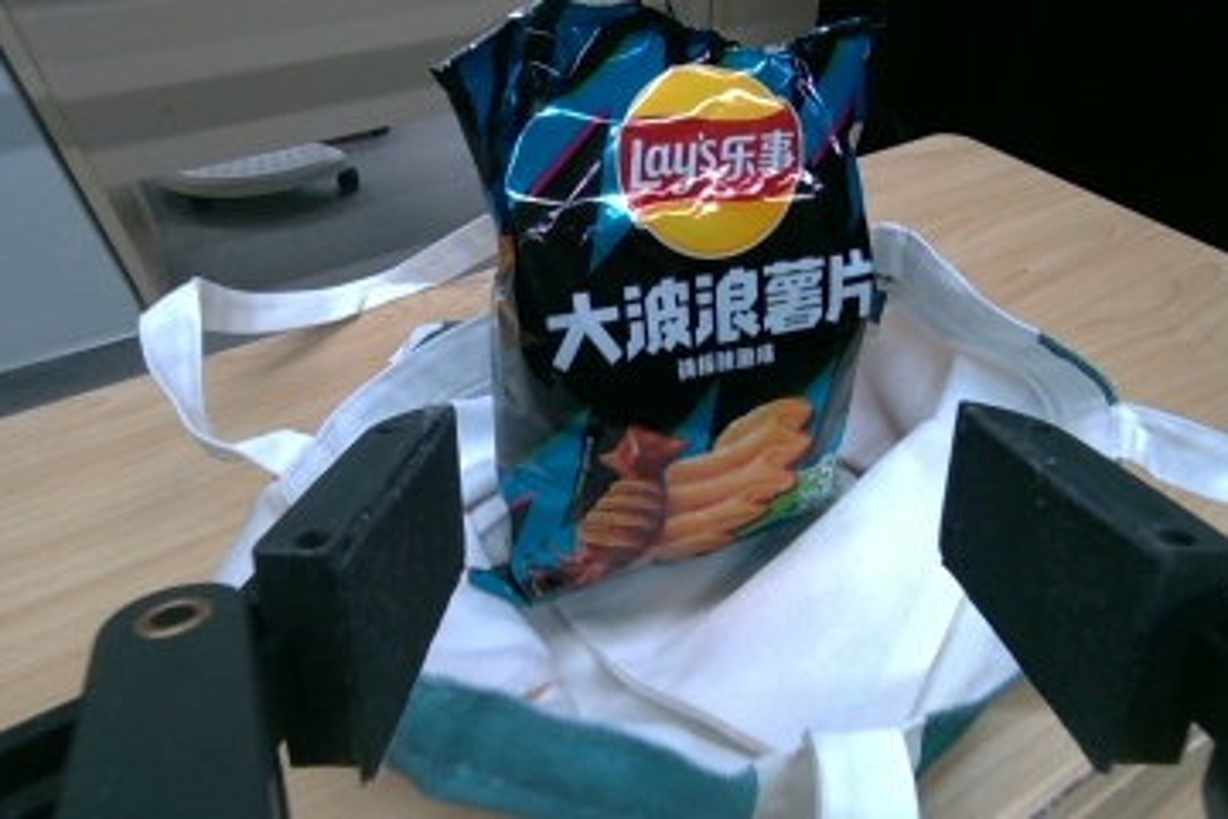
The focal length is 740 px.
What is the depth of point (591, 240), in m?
0.215
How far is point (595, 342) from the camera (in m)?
0.222
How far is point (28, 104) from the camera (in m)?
1.048
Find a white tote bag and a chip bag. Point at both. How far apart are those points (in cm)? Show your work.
White tote bag: pixel (755, 680), depth ≈ 23.7 cm
Chip bag: pixel (660, 138), depth ≈ 21.9 cm
Offset across the image ≈ 17.0 cm
Depth offset = 23.7 − 21.9 = 1.8 cm
Total distance = √(offset across the image² + depth offset²) = √(17.0² + 1.8²) = 17.1 cm
